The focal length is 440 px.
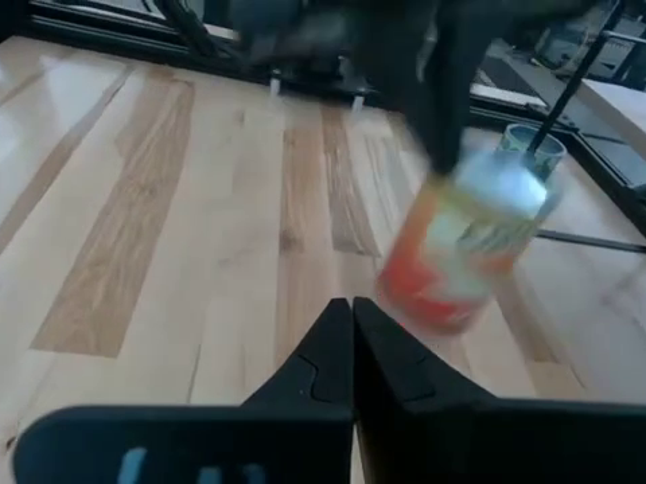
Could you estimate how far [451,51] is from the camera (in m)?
0.20

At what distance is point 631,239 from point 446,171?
0.37 metres

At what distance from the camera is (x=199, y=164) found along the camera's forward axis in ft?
1.27

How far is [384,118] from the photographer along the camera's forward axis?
1.801 ft

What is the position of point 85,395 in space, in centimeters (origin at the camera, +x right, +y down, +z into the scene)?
(-12.1, 7.8, 21.4)

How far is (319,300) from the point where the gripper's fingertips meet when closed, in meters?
0.19

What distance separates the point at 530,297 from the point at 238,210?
0.25 m

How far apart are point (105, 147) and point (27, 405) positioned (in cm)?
23.9

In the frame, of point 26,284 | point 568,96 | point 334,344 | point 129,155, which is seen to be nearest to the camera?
point 334,344

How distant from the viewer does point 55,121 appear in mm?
383

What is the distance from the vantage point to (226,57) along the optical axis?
525 millimetres

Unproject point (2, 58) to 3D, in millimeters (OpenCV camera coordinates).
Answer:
(-340, -194, 443)

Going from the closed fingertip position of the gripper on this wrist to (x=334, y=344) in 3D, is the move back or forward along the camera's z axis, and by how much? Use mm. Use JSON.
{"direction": "back", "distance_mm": 32}

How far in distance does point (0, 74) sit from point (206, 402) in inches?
16.21

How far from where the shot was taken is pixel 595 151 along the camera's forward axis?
584 millimetres

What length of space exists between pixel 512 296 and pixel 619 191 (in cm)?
27.8

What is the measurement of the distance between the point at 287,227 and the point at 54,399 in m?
0.20

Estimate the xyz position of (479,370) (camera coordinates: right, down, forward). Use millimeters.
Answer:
(103, 85, 291)

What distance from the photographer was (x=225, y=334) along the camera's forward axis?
262mm

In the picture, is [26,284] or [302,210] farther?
[302,210]

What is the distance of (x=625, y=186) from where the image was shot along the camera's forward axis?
0.52 meters

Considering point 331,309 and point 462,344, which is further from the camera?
point 462,344

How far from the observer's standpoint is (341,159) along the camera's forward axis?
453mm

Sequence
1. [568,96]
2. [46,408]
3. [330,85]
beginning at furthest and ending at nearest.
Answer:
[330,85] → [568,96] → [46,408]

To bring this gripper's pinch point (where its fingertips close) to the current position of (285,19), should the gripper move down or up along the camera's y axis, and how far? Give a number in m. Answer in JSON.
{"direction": "up", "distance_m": 0.118}

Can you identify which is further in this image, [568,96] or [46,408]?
[568,96]

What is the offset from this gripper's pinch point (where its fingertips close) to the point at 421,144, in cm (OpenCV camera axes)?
(4.3, -6.7, 10.8)
